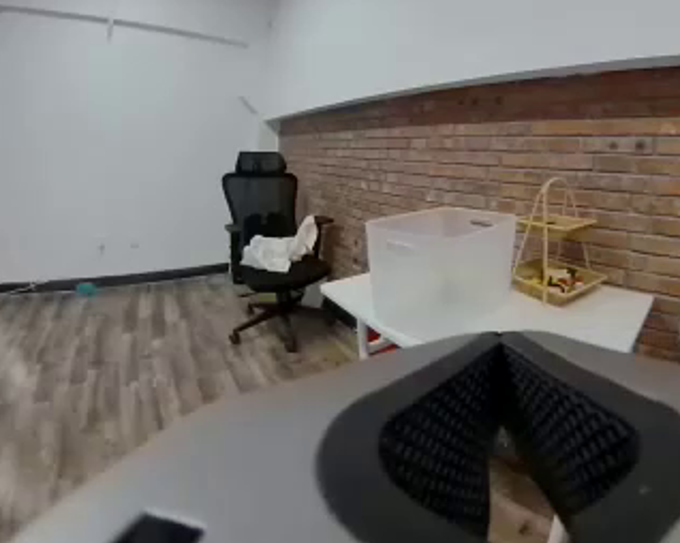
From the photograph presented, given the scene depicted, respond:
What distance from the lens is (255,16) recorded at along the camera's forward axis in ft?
7.979

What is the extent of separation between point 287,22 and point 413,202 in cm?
189.2

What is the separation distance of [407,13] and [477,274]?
1.106m

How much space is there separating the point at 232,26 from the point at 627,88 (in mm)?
3020

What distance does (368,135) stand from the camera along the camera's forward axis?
1.609m

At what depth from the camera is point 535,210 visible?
88.3cm

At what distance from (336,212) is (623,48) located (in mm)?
1728

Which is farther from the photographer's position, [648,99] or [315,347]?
[315,347]

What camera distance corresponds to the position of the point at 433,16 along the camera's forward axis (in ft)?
3.029

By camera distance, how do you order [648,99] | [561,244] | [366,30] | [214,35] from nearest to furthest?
[648,99] < [561,244] < [366,30] < [214,35]

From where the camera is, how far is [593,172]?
0.682 meters

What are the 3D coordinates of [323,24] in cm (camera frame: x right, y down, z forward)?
(-21.3, -141.7, 163.7)

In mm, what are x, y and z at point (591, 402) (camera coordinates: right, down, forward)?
(52, 34, 59)

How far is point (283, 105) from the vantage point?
221.1 centimetres

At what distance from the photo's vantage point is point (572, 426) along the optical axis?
0.067 metres

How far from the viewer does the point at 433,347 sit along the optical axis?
10.3cm

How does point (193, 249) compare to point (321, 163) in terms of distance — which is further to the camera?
point (193, 249)

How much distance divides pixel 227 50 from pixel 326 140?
1.417 m

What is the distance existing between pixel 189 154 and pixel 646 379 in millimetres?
3051

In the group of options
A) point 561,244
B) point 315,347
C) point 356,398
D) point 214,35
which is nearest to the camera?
point 356,398

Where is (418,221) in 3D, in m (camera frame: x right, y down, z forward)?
(0.210, -0.135, 0.883)

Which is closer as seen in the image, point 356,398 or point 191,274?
point 356,398

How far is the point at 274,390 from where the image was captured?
0.091 metres
